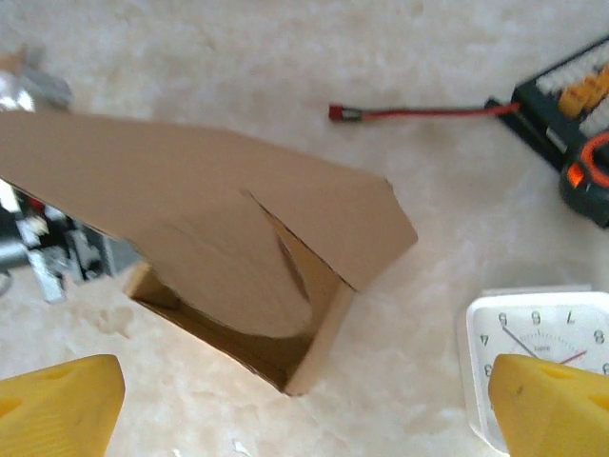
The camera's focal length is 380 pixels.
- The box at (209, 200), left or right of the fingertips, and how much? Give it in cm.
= 2.9 to the left
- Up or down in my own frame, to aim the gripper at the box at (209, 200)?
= up
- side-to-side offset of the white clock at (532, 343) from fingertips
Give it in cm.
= 13.0 to the right
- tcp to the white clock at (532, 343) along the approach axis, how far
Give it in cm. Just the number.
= 9.4
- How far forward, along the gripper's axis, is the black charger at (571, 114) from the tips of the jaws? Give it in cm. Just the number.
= 20.2
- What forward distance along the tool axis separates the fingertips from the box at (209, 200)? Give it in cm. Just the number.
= 3.8
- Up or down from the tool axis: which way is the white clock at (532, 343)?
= down
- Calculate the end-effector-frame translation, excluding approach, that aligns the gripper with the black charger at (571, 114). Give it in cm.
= 18.9 to the right and 3.4 up
